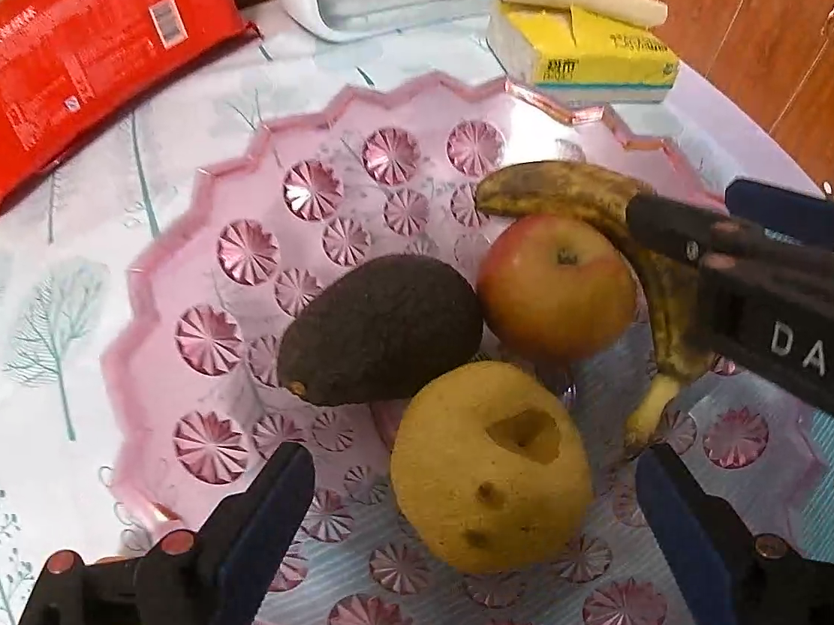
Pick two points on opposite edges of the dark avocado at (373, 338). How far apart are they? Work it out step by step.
Real size ≈ 8.0 cm
Edges: (289, 392), (466, 280)
Size in the image = √((466 - 289)² + (392 - 280)²) = 209 px
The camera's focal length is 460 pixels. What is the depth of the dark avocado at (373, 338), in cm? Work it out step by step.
Distance = focal length · real size / size in the image = 460 · 8.0 / 209 = 17.6 cm
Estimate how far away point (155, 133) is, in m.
0.273
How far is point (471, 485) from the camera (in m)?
0.126
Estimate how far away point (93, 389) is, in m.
0.183
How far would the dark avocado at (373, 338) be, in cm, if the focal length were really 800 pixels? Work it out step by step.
Distance = focal length · real size / size in the image = 800 · 8.0 / 209 = 30.6 cm
